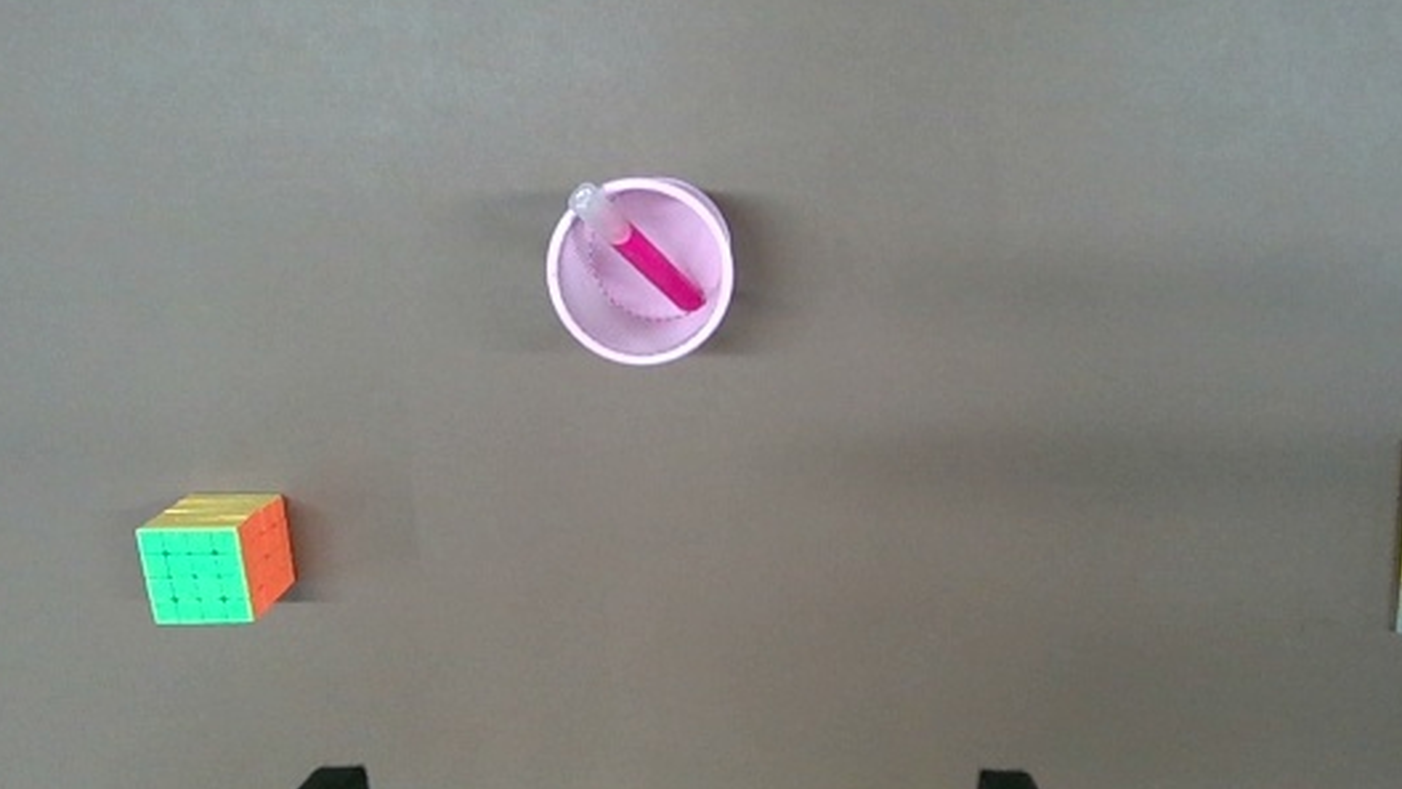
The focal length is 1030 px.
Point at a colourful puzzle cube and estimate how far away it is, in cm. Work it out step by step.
Location: (213, 553)
Endpoints: (207, 496), (225, 622)
Apparent size = sqrt((225 - 207)^2 + (622 - 496)^2) = 127 px
True size: about 7.8 cm
Distance = focal length * true size / apparent size = 1030 * 7.8 / 127 = 63.3 cm
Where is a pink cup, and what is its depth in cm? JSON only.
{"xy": [609, 306], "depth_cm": 57.6}
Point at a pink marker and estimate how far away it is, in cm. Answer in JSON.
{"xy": [590, 200], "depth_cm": 48.2}
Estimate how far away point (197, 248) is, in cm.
59.0
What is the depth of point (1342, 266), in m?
0.584
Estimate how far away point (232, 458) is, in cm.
62.5
